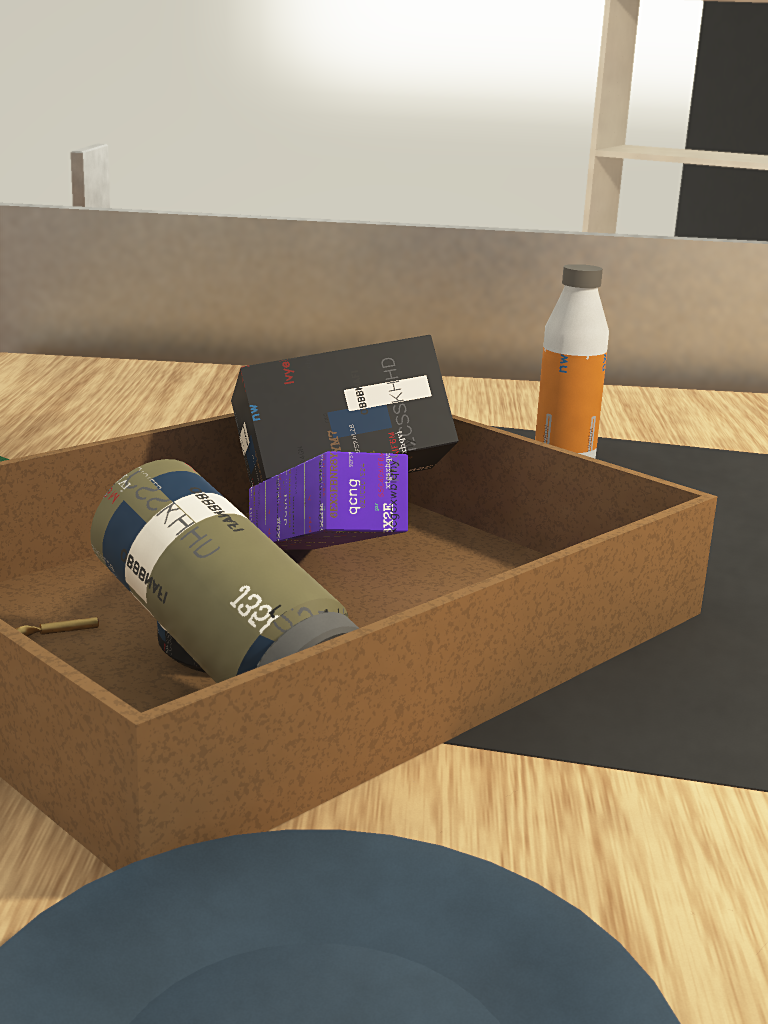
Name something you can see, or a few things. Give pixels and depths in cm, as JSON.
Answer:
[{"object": "box", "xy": [333, 500], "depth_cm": 62.0}, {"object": "jar", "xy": [210, 572], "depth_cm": 57.1}]

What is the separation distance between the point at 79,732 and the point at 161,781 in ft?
0.14

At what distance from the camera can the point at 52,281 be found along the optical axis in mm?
1302

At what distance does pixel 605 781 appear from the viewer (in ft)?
1.90

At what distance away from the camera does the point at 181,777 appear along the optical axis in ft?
1.59

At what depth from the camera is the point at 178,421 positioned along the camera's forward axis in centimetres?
108.2

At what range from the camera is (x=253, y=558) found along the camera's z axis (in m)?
0.57

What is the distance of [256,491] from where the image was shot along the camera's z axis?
0.78 meters

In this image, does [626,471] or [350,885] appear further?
[626,471]

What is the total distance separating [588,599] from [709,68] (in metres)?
5.46

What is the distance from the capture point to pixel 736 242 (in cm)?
125.6

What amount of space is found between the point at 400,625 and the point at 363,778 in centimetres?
7.3

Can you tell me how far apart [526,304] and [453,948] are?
36.19 inches

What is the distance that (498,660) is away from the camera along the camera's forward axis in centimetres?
61.6

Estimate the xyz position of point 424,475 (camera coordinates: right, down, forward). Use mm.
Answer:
(29, -26, 888)

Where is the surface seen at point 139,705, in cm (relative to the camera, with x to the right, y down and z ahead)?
(-12.0, 9.5, 61.7)

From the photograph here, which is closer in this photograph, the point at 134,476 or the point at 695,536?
the point at 134,476

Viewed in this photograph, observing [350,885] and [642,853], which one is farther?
[642,853]
